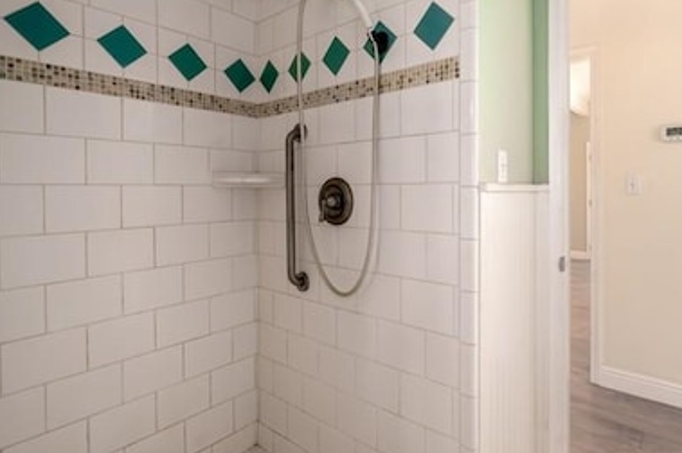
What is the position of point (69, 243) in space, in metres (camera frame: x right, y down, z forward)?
(-0.79, 0.04, 1.47)

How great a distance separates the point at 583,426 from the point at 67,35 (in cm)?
258

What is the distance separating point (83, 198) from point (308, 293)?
0.78 m

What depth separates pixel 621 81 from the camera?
82.4 inches

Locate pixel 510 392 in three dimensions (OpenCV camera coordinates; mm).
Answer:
(563, 537, 1356)

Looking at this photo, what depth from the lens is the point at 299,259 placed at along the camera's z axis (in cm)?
170

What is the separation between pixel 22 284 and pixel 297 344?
2.81 feet

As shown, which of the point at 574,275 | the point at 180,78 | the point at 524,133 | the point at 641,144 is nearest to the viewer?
the point at 524,133

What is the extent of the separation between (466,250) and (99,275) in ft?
3.82

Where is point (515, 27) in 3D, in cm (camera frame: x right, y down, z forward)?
(60, -68, 132)

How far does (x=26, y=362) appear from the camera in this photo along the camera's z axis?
1430 millimetres

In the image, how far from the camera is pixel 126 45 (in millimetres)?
1533

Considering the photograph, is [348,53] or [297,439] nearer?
[348,53]

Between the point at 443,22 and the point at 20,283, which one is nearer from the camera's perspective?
the point at 443,22

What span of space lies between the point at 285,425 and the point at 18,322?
96 centimetres

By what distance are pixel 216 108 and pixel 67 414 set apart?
1.11 m

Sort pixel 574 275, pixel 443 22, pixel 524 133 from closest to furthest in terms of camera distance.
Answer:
1. pixel 443 22
2. pixel 524 133
3. pixel 574 275

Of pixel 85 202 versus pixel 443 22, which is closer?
pixel 443 22

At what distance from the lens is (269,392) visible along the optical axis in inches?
74.8

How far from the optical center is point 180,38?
1.65 meters

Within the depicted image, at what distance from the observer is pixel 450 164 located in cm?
120

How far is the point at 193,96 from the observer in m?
1.69

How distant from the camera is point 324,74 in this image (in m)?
1.55
